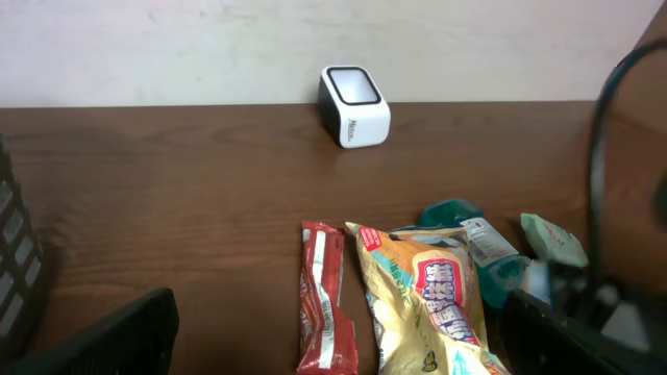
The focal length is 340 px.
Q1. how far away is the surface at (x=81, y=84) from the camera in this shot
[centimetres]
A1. Around 50.7cm.

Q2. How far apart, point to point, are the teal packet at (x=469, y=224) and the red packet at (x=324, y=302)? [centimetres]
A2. Around 18.9cm.

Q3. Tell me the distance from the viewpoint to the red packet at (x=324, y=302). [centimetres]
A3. Around 28.4cm.

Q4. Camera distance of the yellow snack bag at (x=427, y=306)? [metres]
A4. Around 0.267m.

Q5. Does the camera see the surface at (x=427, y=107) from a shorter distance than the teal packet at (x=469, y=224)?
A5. No.

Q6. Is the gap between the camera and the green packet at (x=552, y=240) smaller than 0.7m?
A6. Yes.

